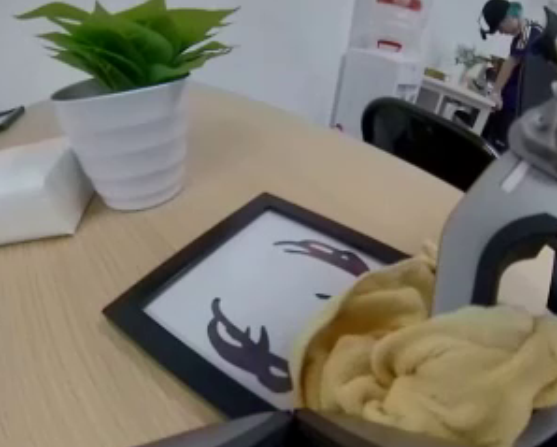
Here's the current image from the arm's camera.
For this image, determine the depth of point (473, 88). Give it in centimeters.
around 162 centimeters
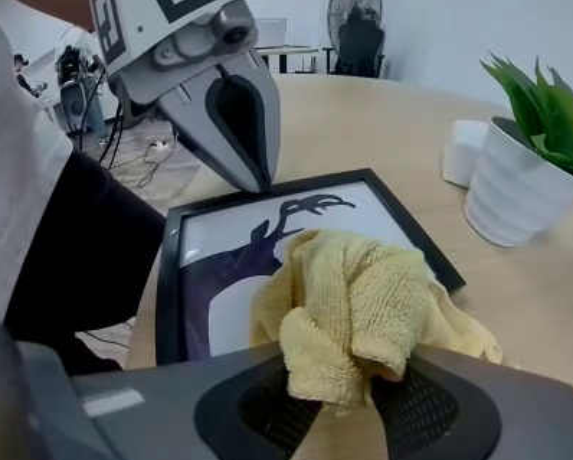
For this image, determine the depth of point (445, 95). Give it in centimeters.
around 53 centimeters
